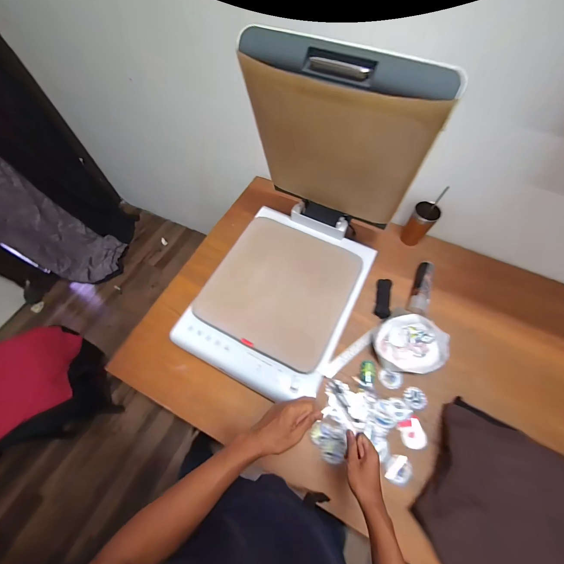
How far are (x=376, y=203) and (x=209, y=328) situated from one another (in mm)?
578

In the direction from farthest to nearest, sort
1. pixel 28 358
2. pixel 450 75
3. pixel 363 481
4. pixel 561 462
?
1. pixel 28 358
2. pixel 561 462
3. pixel 363 481
4. pixel 450 75

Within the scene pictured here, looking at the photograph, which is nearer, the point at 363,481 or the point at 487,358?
the point at 363,481

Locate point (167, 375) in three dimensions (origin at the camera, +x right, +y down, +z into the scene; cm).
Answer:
(-33.6, 27.4, 76.5)

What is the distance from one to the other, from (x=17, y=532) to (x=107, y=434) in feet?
1.74

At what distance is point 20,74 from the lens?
4.524 ft

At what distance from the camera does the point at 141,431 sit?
1.42 m

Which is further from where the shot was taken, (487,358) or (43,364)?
(43,364)

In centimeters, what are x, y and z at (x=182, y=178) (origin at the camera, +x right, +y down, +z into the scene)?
(-83.3, -86.2, 220.6)

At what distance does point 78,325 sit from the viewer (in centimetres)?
163.2

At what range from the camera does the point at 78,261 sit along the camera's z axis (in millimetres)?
1798

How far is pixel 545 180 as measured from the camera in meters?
0.85

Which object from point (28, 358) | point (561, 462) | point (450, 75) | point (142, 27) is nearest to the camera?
point (450, 75)

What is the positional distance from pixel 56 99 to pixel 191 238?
3.541 feet

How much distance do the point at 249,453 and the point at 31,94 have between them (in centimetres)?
210.3

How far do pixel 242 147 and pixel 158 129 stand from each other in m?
0.63

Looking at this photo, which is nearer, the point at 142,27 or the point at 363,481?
the point at 363,481

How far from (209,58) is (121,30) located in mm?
506

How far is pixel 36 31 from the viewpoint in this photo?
1353mm

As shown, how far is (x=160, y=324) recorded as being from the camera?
2.684 ft

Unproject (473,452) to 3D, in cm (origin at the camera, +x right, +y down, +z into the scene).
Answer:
(48.7, 43.4, 67.0)

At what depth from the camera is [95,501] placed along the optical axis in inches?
50.37

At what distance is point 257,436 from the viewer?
1.566ft
